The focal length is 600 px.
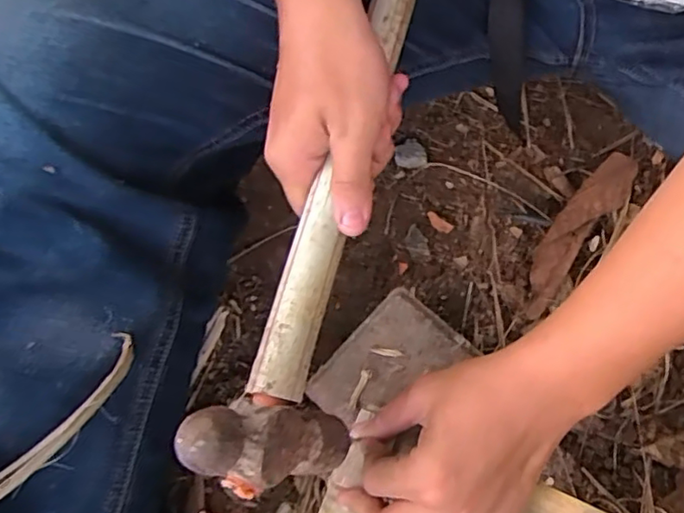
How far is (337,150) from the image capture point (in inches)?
11.92

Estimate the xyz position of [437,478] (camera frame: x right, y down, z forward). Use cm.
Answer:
(4.9, 11.0, 29.9)

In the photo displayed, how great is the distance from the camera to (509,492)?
0.32 m

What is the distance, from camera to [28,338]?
35.9cm

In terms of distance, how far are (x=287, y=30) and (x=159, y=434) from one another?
252mm

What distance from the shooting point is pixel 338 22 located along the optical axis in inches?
11.60

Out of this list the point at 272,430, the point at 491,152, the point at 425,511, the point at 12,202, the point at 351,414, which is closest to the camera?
the point at 272,430

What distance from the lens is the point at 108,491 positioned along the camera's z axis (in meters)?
0.38

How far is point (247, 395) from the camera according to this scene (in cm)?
30.0

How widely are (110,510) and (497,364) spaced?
0.769ft

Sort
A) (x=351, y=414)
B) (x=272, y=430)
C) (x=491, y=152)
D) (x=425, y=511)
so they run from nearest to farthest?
(x=272, y=430), (x=425, y=511), (x=351, y=414), (x=491, y=152)

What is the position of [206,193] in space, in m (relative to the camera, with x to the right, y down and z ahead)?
(-0.082, -0.041, 0.407)

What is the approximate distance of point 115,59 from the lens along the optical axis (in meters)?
0.34

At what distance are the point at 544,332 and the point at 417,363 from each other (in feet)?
0.39

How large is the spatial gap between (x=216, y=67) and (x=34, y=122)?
0.308 feet

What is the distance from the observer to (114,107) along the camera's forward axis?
0.34 m

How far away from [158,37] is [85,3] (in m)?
0.04

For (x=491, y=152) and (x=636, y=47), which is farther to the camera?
(x=491, y=152)

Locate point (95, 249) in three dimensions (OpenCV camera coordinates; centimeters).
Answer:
(-12.8, -0.5, 35.6)

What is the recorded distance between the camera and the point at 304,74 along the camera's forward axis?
30.1 cm

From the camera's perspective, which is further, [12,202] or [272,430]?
[12,202]

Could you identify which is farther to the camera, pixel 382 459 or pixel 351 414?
pixel 351 414

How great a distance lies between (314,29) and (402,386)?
229mm
